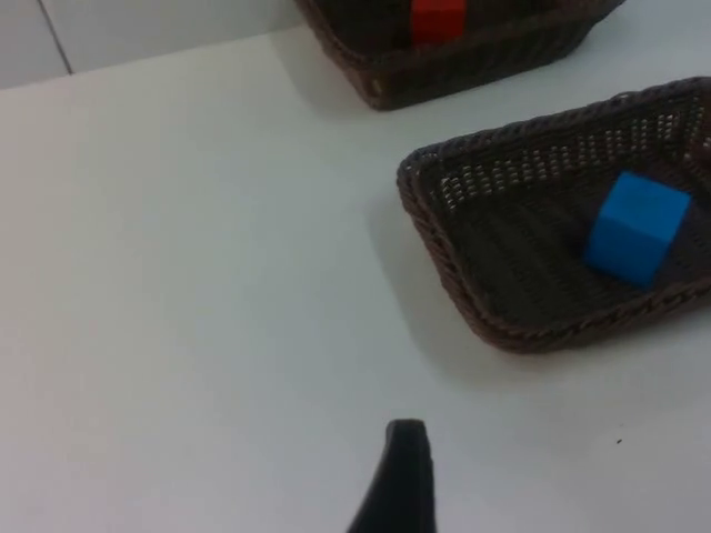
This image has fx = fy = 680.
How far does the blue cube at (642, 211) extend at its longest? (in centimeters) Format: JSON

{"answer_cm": 6.9}

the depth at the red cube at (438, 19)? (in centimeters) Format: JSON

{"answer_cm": 63.4}

